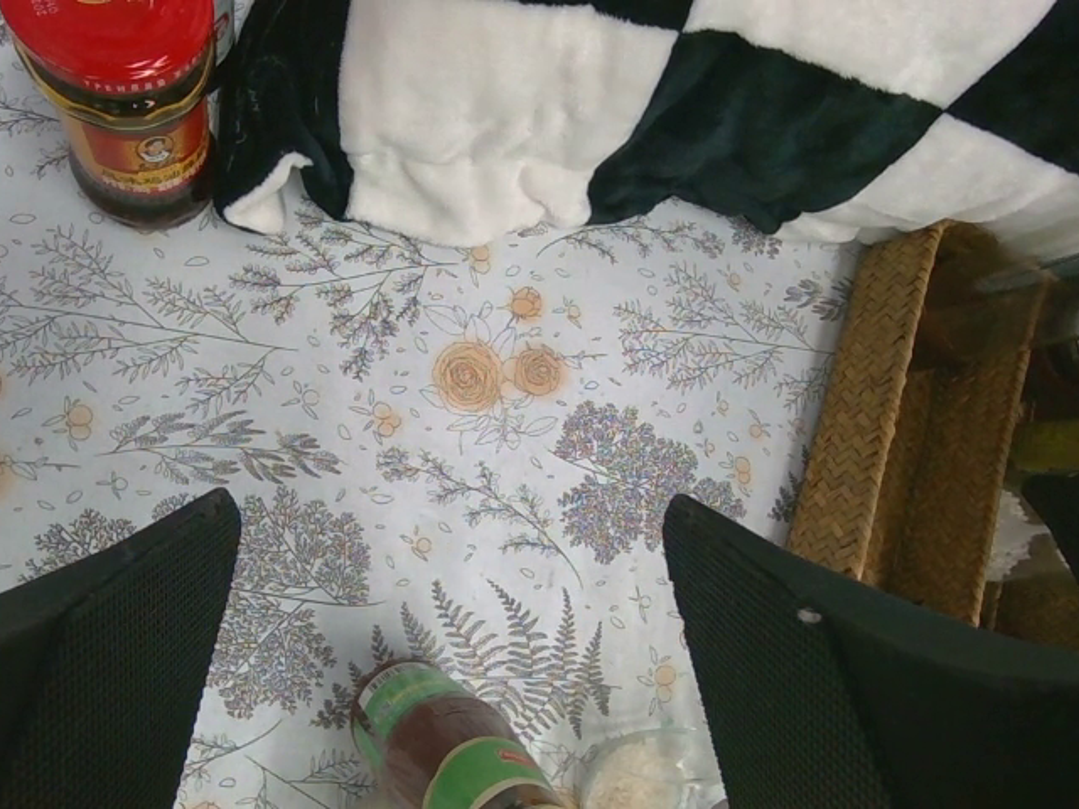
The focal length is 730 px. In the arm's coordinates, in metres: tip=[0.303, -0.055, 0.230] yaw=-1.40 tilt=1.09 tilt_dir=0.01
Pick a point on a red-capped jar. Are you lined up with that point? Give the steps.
Red-capped jar: pixel (120, 54)
Where the gripper would land if lowered straight down: (324, 530)
Gap right in the picture ~ -0.088 m
Gap up in the picture ~ 0.147 m
Picture right, in the arm's axes = (cos(yaw), sin(yaw)) = (cos(-1.40), sin(-1.40)) = (0.170, -0.985)
Picture up, in the arm's axes = (-sin(yaw), cos(yaw)) = (0.985, 0.170)
Move = gap right * picture right + gap up * picture up = -0.088 * (0.170, -0.985) + 0.147 * (0.985, 0.170) = (0.130, 0.112) m
New position = tip + move = (0.303, -0.055) + (0.130, 0.112) = (0.433, 0.057) m
Distance to move = sqrt(0.130**2 + 0.112**2) = 0.172 m
Lined up (within 0.02 m)? 0.172 >= 0.02, so no
